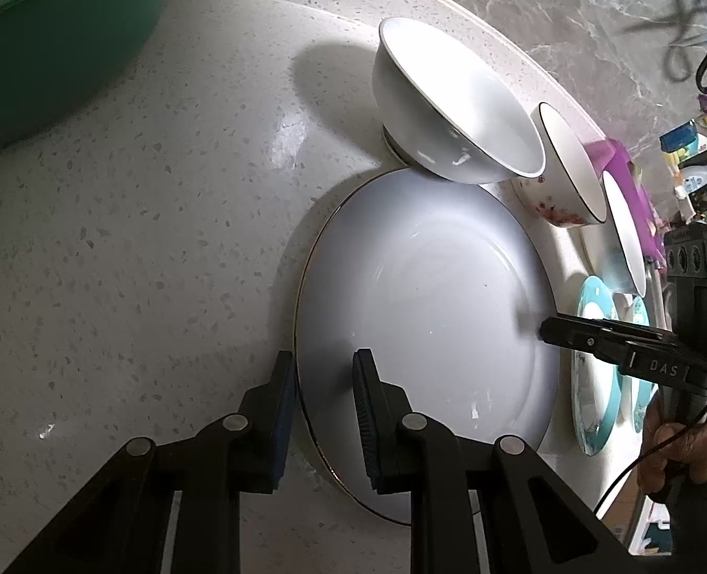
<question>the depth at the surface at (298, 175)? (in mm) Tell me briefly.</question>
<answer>Roughly 156mm from the viewpoint.</answer>
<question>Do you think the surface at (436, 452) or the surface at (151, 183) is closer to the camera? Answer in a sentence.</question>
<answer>The surface at (436, 452) is nearer the lens.</answer>
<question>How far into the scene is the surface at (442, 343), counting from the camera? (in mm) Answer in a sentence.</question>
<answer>The camera is 162mm from the surface at (442, 343).</answer>
